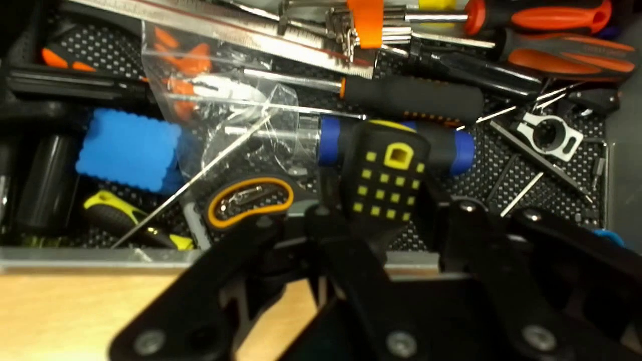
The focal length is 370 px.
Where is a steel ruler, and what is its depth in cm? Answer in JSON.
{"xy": [226, 24], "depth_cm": 28.2}
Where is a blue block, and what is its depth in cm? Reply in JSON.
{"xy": [128, 153], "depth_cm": 25.7}
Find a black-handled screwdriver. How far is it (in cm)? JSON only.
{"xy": [402, 97], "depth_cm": 27.9}
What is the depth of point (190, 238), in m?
0.280
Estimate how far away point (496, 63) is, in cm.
29.2
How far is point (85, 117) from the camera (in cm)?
25.6
